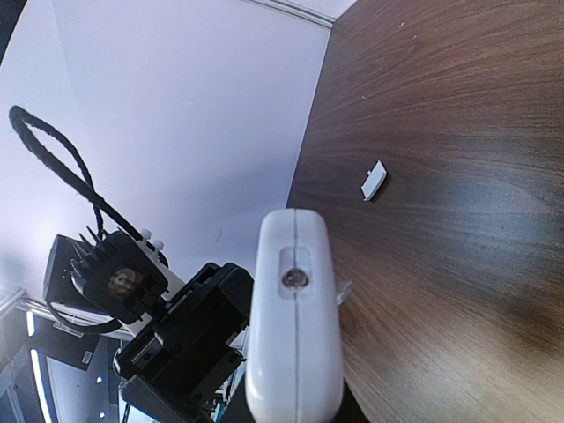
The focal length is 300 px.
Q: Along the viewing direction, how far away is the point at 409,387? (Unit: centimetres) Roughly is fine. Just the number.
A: 24
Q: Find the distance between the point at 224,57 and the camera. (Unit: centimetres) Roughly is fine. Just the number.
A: 71
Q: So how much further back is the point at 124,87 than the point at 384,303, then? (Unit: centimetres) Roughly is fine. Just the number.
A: 34
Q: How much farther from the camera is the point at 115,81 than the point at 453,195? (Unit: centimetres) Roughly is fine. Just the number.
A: 40
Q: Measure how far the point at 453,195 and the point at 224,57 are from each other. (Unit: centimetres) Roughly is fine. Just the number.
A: 68
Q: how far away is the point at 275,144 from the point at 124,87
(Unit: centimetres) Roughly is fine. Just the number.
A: 43
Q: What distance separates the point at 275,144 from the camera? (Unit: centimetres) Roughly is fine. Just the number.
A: 77
